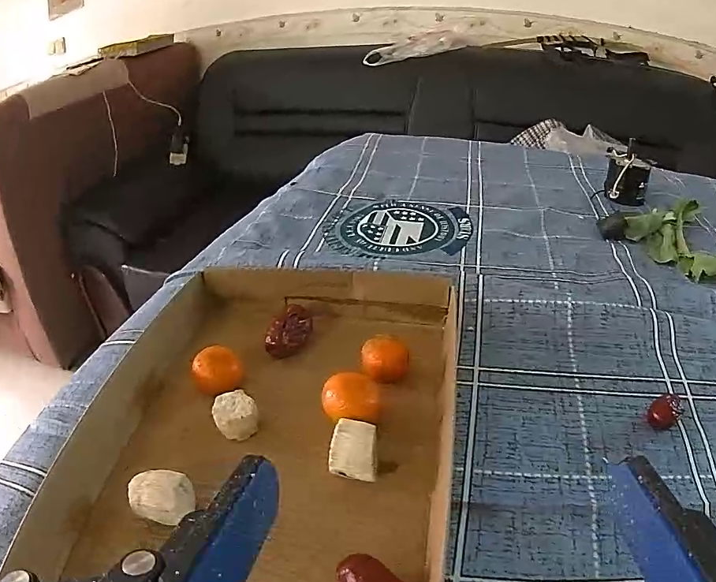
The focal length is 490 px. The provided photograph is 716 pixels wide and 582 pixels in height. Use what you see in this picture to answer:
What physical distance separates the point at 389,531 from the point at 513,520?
6.5 centimetres

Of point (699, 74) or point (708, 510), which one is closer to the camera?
point (708, 510)

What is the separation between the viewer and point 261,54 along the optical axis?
157.0cm

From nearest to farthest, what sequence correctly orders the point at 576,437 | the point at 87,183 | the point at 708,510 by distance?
1. the point at 708,510
2. the point at 576,437
3. the point at 87,183

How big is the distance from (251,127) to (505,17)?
0.923 meters

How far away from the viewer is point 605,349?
12.84 inches

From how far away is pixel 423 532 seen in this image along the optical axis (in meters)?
0.216

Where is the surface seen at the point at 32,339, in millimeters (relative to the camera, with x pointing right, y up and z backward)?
(-1158, -138, -1422)

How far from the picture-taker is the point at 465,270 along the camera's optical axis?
42.8 centimetres

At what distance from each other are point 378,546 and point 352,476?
0.126ft

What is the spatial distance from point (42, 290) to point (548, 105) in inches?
64.29

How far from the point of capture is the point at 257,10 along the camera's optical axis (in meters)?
1.631

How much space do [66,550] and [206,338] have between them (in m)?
0.191

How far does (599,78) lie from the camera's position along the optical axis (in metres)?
1.202

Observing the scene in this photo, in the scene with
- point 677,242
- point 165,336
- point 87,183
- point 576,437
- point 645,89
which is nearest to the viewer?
point 576,437

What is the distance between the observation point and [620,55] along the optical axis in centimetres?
124.3

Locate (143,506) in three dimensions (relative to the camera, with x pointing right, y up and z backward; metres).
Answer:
(-0.114, -0.105, -0.213)

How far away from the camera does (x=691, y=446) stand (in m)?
0.240

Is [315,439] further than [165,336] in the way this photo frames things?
No

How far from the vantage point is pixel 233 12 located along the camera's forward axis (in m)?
1.660

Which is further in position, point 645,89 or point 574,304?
point 645,89

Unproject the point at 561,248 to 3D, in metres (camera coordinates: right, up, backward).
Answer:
(0.202, 0.046, -0.458)

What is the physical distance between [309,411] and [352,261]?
185 millimetres
